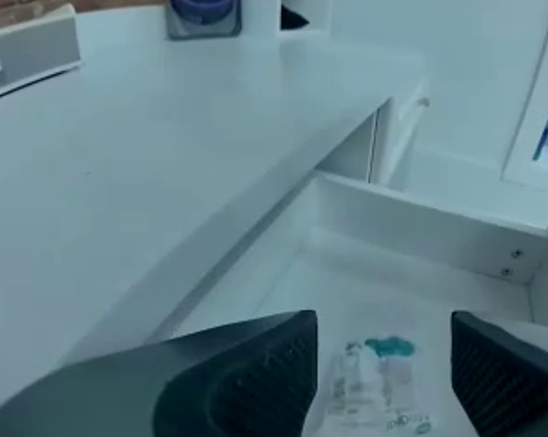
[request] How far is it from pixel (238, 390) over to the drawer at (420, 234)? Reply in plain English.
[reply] Straight line: 26.7 centimeters.
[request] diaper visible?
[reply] no
